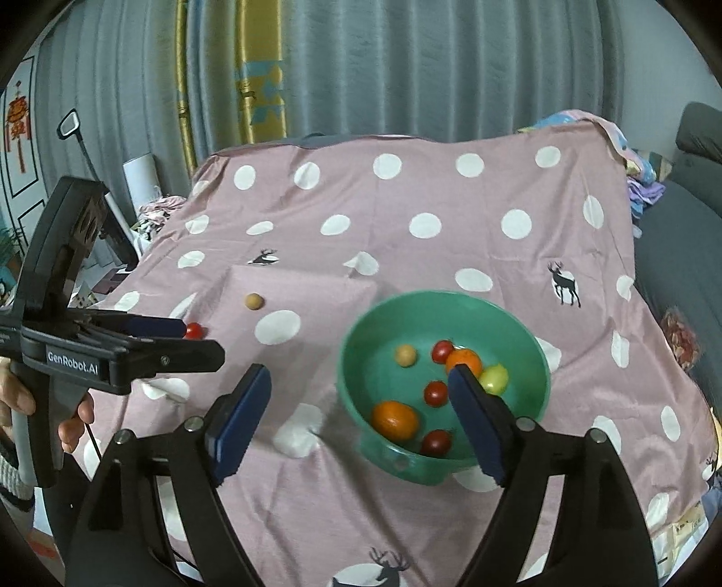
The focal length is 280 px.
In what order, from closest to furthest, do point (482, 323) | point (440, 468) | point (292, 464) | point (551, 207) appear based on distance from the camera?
1. point (440, 468)
2. point (292, 464)
3. point (482, 323)
4. point (551, 207)

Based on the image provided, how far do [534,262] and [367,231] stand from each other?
358mm

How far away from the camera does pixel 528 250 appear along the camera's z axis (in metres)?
0.48

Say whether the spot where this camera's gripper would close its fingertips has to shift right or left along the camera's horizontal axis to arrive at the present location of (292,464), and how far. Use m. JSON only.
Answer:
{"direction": "left", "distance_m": 0.062}

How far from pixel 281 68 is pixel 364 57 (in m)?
0.34

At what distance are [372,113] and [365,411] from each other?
3.335ft

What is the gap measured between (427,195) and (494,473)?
2.005ft

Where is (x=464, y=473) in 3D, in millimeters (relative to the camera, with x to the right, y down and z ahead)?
(98, 172, 213)

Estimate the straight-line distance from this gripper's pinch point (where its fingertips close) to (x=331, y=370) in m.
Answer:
0.18

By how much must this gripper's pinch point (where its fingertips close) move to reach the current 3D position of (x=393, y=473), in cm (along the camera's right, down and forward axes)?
(2.0, 9.0, 3.7)

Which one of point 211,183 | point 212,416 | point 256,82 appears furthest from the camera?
point 256,82

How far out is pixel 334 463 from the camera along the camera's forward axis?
20.7 centimetres

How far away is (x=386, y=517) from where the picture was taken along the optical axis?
18.4 centimetres

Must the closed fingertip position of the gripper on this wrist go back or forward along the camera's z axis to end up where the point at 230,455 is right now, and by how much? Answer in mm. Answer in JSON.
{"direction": "back", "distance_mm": 61}

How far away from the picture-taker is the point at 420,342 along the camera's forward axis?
34.2cm

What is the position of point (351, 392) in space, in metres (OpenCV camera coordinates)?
(-0.011, 0.095, 0.257)

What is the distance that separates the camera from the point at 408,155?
0.61 meters

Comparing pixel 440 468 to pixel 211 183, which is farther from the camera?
pixel 211 183

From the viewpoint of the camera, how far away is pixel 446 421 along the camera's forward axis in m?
0.26

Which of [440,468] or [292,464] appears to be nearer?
[440,468]

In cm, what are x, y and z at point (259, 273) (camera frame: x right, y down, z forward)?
(-17.9, -3.7, 45.6)

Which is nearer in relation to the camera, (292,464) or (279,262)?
(292,464)

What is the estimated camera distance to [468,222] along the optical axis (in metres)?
0.56

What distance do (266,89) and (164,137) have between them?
23.32 inches

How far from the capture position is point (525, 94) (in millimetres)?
742

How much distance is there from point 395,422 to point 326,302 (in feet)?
0.76

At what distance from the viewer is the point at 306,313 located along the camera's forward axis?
41.1cm
